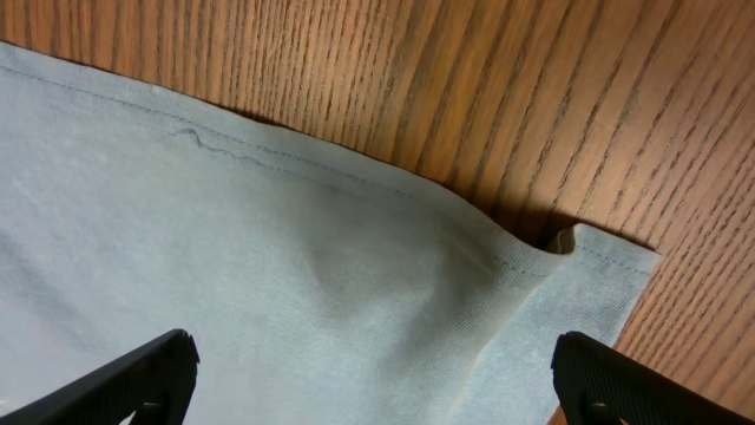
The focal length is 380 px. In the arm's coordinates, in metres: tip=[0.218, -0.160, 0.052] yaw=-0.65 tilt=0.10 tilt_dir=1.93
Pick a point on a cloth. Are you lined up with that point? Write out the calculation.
Cloth: at (373, 312)
Going straight down, the gripper lands at: (387, 241)
Offset right in the picture ~ -0.007 m
Offset up in the picture ~ -0.034 m
Picture right, in the arm's axes = (cos(yaw), sin(yaw)) = (cos(-0.65), sin(-0.65)) = (0.796, -0.605)
Picture up, in the arm's axes = (-sin(yaw), cos(yaw)) = (0.605, 0.796)
Move = offset right * picture right + offset up * picture up = -0.007 * (0.796, -0.605) + (-0.034) * (0.605, 0.796) = (-0.026, -0.023) m
Goal = tip + move = (0.218, -0.160) + (-0.026, -0.023) = (0.192, -0.183) m
Distance to move = sqrt((-0.026)**2 + (-0.023)**2) = 0.035 m
Lined up (within 0.02 m)? 0.035 >= 0.02, so no
